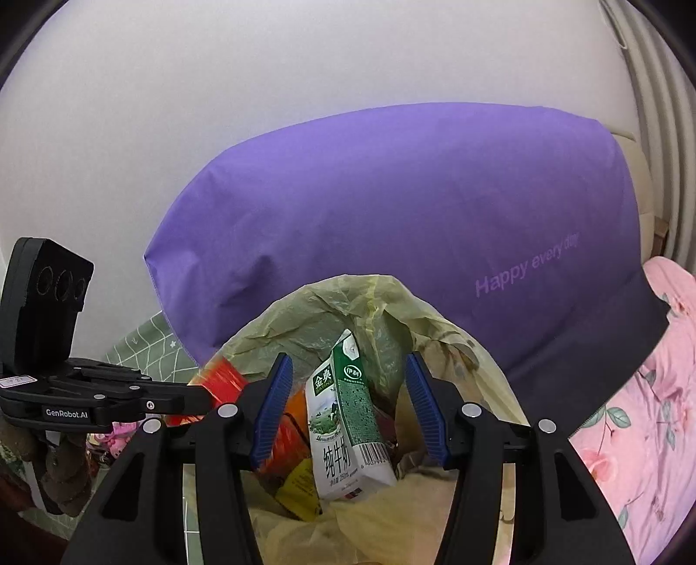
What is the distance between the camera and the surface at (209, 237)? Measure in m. Maybe 0.317 meters.
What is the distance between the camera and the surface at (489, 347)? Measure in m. About 0.379 meters.
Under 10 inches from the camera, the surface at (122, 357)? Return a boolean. false
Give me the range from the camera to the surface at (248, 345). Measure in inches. Approximately 9.5 inches.
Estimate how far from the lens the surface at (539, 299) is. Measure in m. Approximately 0.378 meters.
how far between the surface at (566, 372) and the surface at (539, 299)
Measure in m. Straight line: 0.167 meters.
